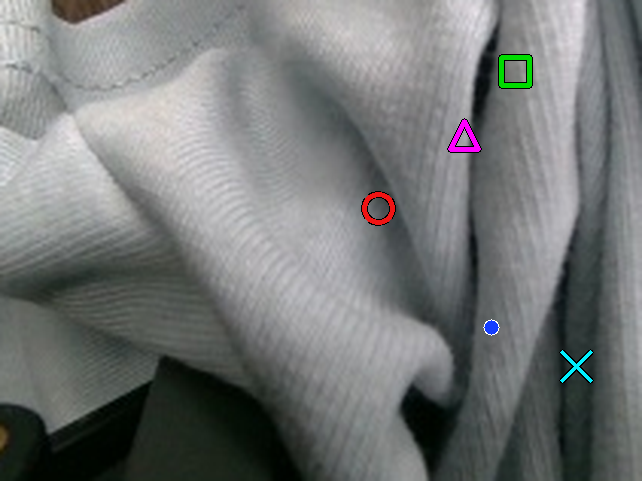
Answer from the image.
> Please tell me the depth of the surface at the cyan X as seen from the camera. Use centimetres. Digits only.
6.7
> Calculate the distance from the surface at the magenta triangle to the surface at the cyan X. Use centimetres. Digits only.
2.7
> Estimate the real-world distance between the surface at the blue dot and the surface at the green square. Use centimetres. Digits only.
2.5
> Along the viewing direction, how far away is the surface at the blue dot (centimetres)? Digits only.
6.5
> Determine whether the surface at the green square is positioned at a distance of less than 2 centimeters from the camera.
No.
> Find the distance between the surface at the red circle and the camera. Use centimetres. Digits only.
6.9
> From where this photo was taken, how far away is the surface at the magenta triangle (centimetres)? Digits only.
6.2
